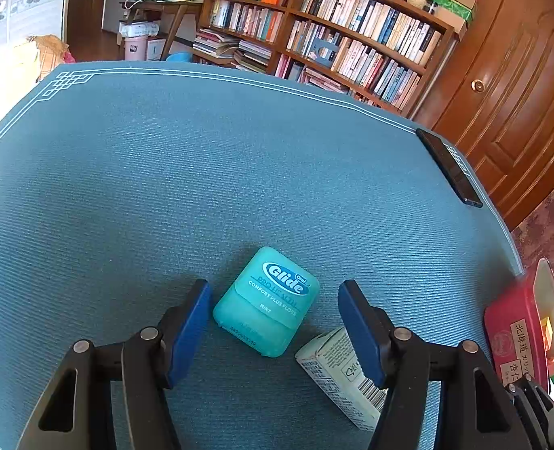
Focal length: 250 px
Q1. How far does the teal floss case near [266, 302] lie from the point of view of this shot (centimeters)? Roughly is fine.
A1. approx. 12 centimeters

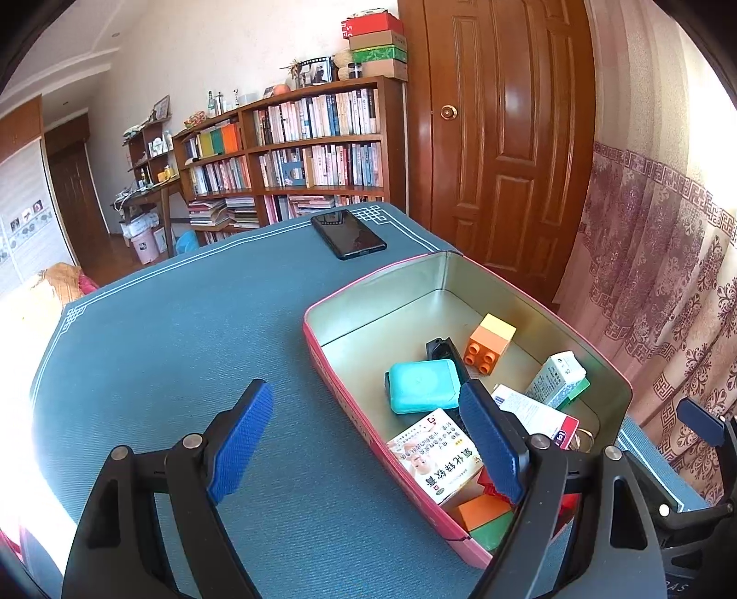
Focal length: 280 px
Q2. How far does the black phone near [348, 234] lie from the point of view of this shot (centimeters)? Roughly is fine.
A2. approx. 44 centimeters

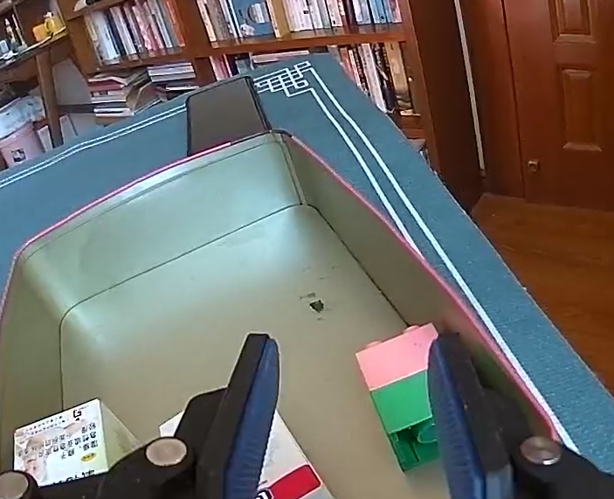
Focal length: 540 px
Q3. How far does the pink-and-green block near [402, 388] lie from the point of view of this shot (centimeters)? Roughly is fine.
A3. approx. 18 centimeters

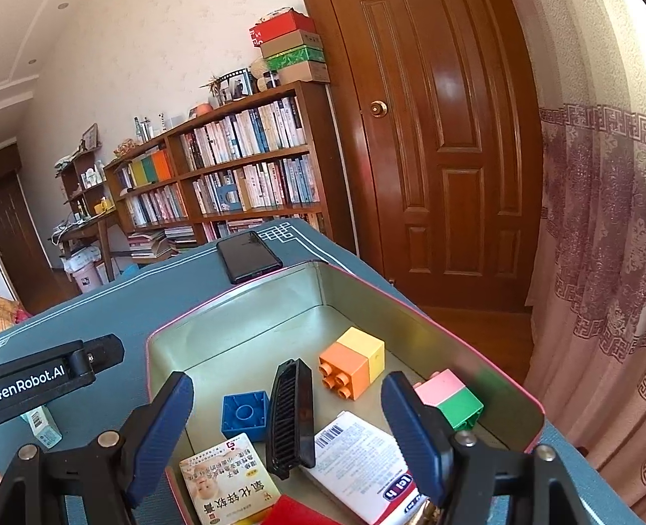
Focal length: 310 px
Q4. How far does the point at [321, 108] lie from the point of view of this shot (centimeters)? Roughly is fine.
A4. approx. 116 centimeters

